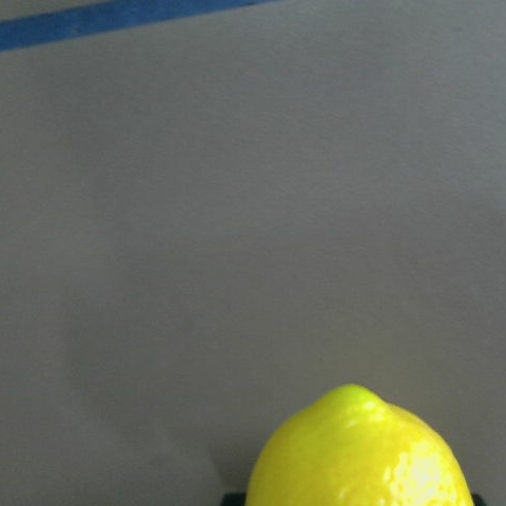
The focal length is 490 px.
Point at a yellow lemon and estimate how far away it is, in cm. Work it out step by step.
Position in the image: (351, 450)
Endpoints: (266, 445), (447, 445)
Size in the image = 447 - 266 = 181 px
Real size ~ 4.9 cm
Depth = focal length * real size / size in the image = 490 * 4.9 / 181 = 13.3 cm
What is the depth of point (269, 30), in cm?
17.3
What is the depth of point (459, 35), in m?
0.172
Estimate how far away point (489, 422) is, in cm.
17.5
